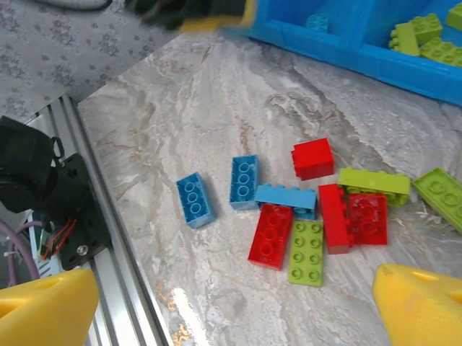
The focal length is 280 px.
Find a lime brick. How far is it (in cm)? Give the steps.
Position in the image: (305, 266)
Opposite edges: (304, 284), (308, 221)
Span in the image = sqrt((308 - 304)^2 + (284 - 221)^2) = 63 px
Real span: about 6.3 cm
Distance = focal length * real span / span in the image = 280 * 6.3 / 63 = 28.0 cm
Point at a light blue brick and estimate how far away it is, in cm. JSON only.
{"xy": [244, 169], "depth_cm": 34.9}
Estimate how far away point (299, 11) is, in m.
0.459
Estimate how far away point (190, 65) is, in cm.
52.2
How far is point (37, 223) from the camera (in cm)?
43.4
